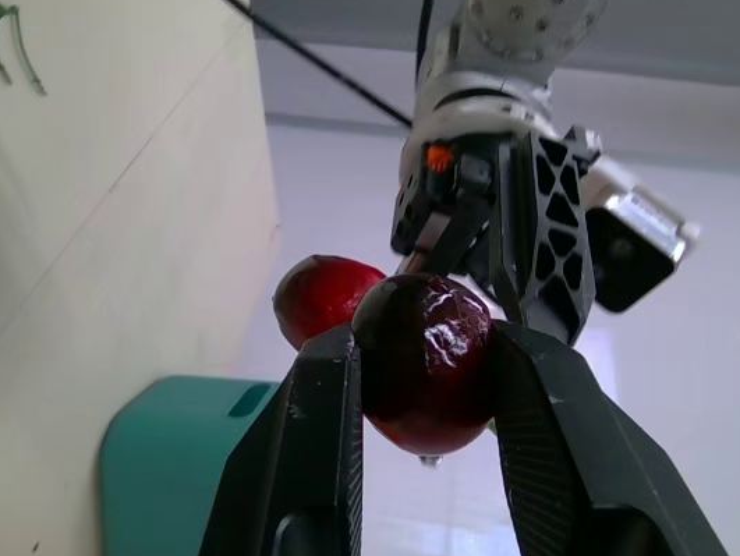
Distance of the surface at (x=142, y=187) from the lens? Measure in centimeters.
48.1 cm
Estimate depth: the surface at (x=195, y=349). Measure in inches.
24.5 in
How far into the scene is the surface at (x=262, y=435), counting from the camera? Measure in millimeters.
67 mm
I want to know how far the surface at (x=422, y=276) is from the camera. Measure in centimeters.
9.9 cm
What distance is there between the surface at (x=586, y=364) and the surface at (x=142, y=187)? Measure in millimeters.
474 mm
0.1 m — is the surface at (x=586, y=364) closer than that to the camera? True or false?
true
